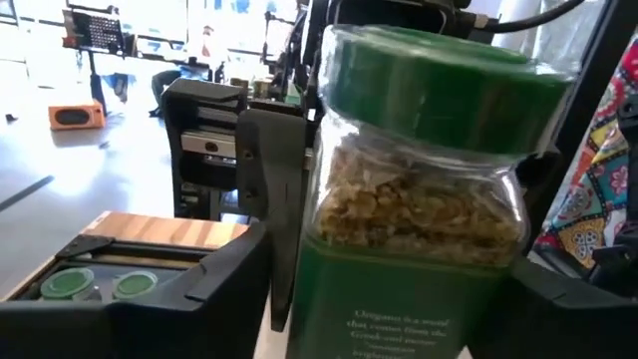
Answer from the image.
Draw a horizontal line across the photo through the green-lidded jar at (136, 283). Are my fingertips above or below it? above
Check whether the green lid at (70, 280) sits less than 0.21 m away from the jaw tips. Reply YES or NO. NO
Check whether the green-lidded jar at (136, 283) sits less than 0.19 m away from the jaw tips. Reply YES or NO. NO
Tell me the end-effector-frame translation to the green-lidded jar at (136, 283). left 0.215 m, down 0.169 m, forward 0.195 m
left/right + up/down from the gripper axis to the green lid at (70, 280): left 0.281 m, down 0.161 m
